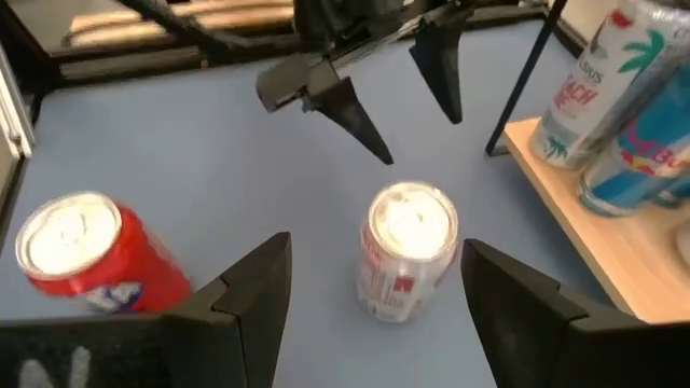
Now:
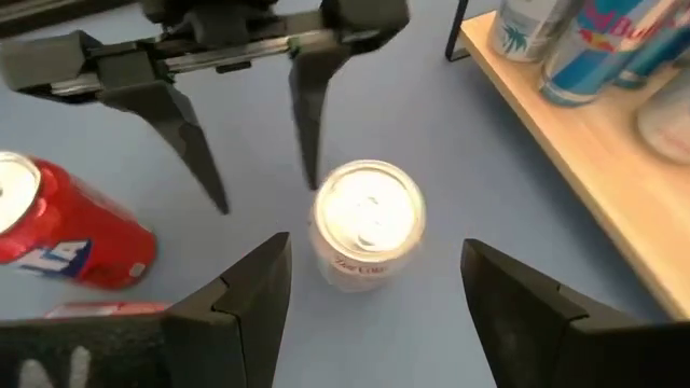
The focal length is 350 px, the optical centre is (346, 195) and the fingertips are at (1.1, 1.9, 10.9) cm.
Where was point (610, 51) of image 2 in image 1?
[650, 174]
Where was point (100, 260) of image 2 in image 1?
[146, 303]
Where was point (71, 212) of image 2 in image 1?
[136, 257]
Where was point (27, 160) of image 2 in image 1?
[114, 205]
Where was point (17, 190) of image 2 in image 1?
[99, 230]
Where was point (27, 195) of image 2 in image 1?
[107, 237]
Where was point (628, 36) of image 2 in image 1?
[668, 164]
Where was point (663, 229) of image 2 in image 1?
out of view
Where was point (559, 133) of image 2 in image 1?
[592, 235]
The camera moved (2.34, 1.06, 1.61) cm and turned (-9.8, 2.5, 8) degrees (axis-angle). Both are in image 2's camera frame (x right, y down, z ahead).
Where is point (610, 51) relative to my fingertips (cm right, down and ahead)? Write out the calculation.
Same point in image 1: (650, 174)
Lens distortion: small, but the shift is too small to rely on once the turn is undone
Depth by eye ~ 23.9 cm
Right of the camera ~ 18.3 cm
Down from the camera ~ -10.0 cm
Offset = (right, down, depth) - fingertips = (18.3, -10.0, 23.9) - (1.1, 1.9, 10.9) = (17.2, -11.9, 13.0) cm
If I closed now, would that point be between the fingertips? no
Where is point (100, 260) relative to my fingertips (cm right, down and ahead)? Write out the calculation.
Same point in image 1: (146, 303)
Lens distortion: small
With the camera's turn undone = (146, 303) rotated by (9.8, -2.5, -8) degrees = (147, 269)
Parallax in x = 147 - 100 = 47 px
Pixels from centre = 147 - 346 = -199 px
Depth = (focal length * move right - pixels from centre * move ahead) / parallax = (350 * 2.34 - (-199) * 1.61) / 47 = (819 - (-320.39)) / 47 = 1139.39 / 47 = 24.2 cm
Right of the camera ~ -17.2 cm
Down from the camera ~ 4.6 cm
Offset = (right, down, depth) - fingertips = (-17.2, 4.6, 24.2) - (1.1, 1.9, 10.9) = (-18.3, 2.7, 13.3) cm
If I closed now, would that point be between the fingertips? no
